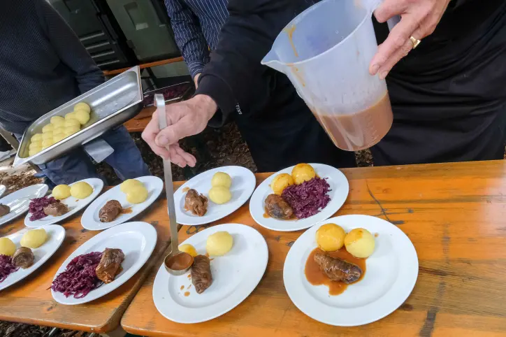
- How far away does the metal ladle sit from the point where this was shot?
- 0.893 m.
- Before I pick it up, is the potato dumpling on plate seen at 360,242 wider than 0.072 m?
- No.
- Work out how far the metal ladle seen at 171,201 is from the potato dumpling on plate seen at 360,242.
- 0.369 m.
- How long is the metal ladle physically?
- 0.354 m.
